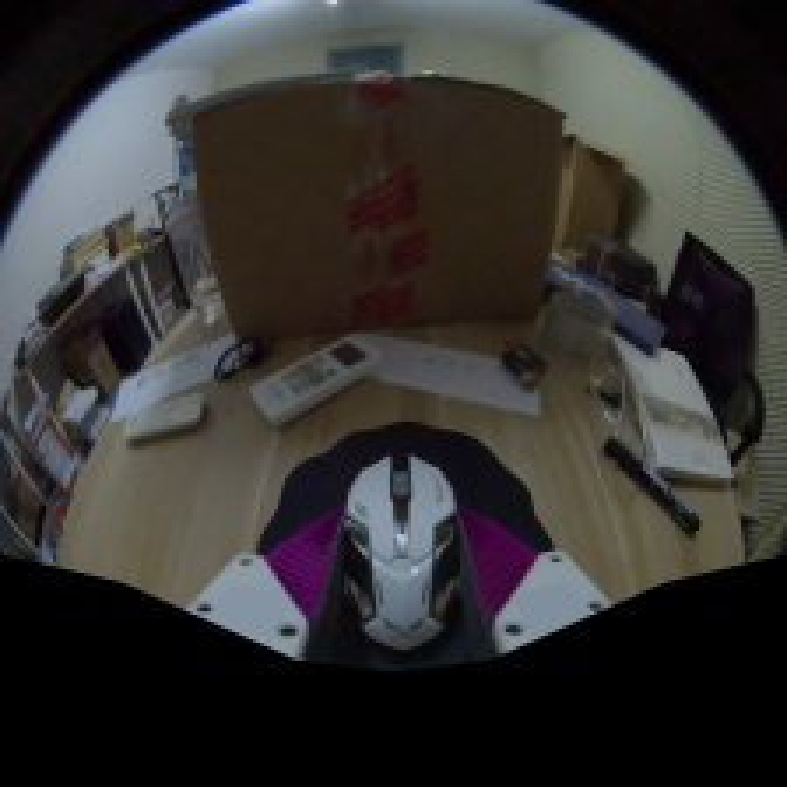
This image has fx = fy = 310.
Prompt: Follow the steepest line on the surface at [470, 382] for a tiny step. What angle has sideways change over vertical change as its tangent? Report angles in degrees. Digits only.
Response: 88

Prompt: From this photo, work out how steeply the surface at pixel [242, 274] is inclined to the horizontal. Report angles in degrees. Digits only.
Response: 89

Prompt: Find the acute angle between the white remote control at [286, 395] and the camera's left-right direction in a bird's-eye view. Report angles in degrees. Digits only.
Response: 39

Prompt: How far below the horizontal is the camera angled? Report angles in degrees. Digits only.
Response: 44

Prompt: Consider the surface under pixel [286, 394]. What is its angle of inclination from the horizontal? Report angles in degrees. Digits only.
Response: 3

